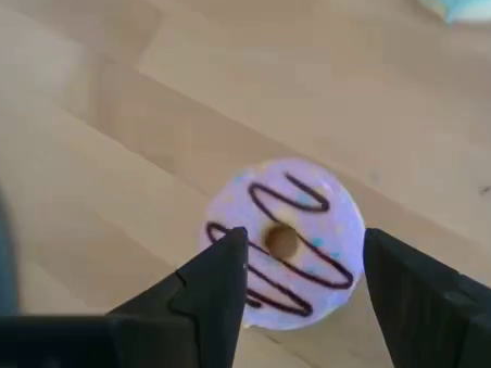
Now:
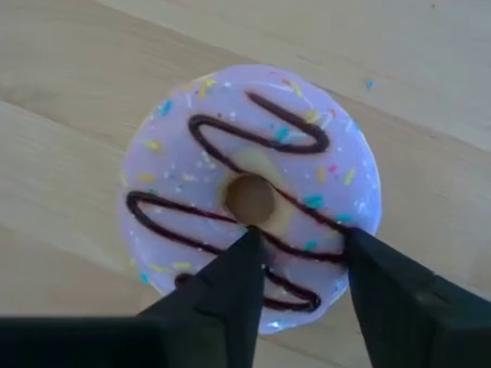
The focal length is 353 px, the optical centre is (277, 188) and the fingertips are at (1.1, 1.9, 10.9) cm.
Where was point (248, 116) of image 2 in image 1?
[283, 186]
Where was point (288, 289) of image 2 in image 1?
[291, 298]
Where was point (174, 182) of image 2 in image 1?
[235, 221]
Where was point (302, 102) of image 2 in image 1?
[317, 182]
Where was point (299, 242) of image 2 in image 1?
[304, 267]
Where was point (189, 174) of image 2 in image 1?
[244, 217]
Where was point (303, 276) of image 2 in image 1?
[303, 290]
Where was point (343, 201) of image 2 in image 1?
[335, 244]
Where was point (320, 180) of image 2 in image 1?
[322, 229]
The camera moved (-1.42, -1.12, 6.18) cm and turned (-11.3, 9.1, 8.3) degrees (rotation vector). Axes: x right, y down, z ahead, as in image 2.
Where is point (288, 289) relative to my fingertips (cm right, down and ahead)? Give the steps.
Same point in image 1: (291, 298)
Lens distortion: small
Corrected for the turn = (291, 298) rotated by (11.3, -9.1, -8.3) degrees = (246, 226)
Shift in y = 226 − 289 = -63 px
Pixels from centre = 226 − 188 = 38 px
Depth = (focal length × move down − pixels from centre × move ahead) ÷ shift = (353 × (-1.12) − 38 × 6.18) ÷ (-63) = (-395.36 − 234.84) ÷ (-63) = -630.2 ÷ (-63) = 10.0 cm
Right of the camera = (x − centre x) × depth ÷ focal length = (288 − 277) × 10.0 ÷ 353 = 0.3 cm
Down from the camera = (y − centre y) × depth ÷ focal length = (289 − 188) × 10.0 ÷ 353 = 2.9 cm
Offset = (right, down, depth) − fingertips = (0.3, 2.9, 10.0) − (1.1, 1.9, 10.9) = (-0.8, 1.0, -0.9) cm
Would closing now pinch that exact spot? yes
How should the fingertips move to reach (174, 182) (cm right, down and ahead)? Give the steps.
Same point in image 1: (235, 221)
Lens distortion: small
Corrected for the turn = (235, 221) rotated by (11.3, -9.1, -8.3) degrees = (177, 161)
Shift in y = 161 − 182 = -21 px
Pixels from centre = 161 − 188 = -27 px
Depth = (focal length × move down − pixels from centre × move ahead) ÷ shift = (353 × (-1.12) − (-27) × 6.18) ÷ (-21) = (-395.36 − (-166.86)) ÷ (-21) = -228.5 ÷ (-21) = 10.9 cm
Right of the camera = (x − centre x) × depth ÷ focal length = (174 − 277) × 10.9 ÷ 353 = -3.2 cm
Down from the camera = (y − centre y) × depth ÷ focal length = (182 − 188) × 10.9 ÷ 353 = -0.2 cm
Offset = (right, down, depth) − fingertips = (-3.2, -0.2, 10.9) − (1.1, 1.9, 10.9) = (-4.3, -2.1, 0.0) cm
Would closing now pinch that exact spot? no
